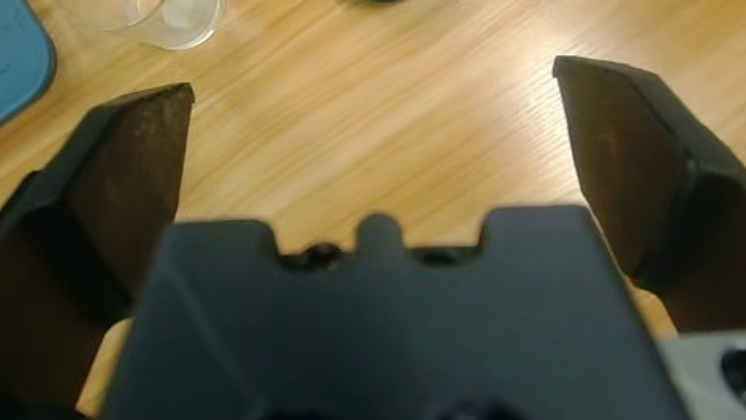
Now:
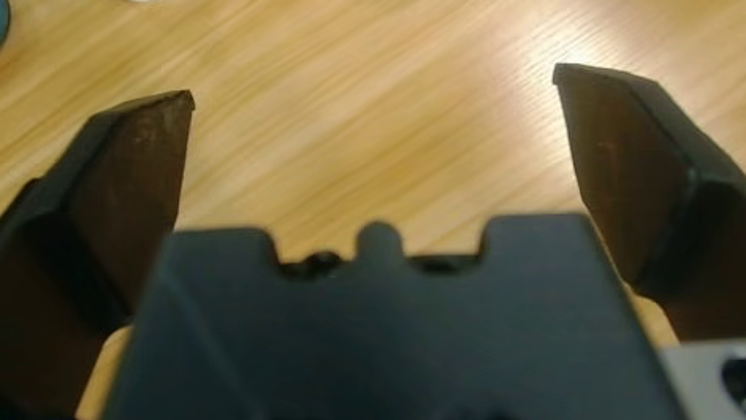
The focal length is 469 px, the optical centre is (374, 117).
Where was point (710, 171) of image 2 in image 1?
on the gripper
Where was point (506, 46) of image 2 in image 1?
[506, 91]
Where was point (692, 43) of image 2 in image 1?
[677, 89]
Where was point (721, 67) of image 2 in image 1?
[704, 111]
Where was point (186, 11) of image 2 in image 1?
[216, 59]
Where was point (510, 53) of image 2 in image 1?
[511, 97]
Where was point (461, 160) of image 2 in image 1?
[466, 196]
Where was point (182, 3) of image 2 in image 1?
[213, 52]
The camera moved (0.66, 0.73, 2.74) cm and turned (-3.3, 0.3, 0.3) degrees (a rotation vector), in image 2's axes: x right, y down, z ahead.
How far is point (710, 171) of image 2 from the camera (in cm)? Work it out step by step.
In image 1: it moves with the camera, so can't triangulate
Depth by eye ~ 7.2 cm
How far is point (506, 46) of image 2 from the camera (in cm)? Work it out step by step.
In image 1: (506, 91)
Lens distortion: small
With the camera's turn undone = (506, 91) rotated by (3.3, -0.3, -0.3) degrees = (504, 63)
Disparity in y = 63 - 46 = 17 px
Pixels from centre = 63 - 117 = -54 px
Depth = (focal length * move down - pixels from centre * move ahead) / disparity = (469 * 0.73 - (-54) * 2.74) / 17 = (342.37 - (-147.96)) / 17 = 490.33 / 17 = 28.8 cm
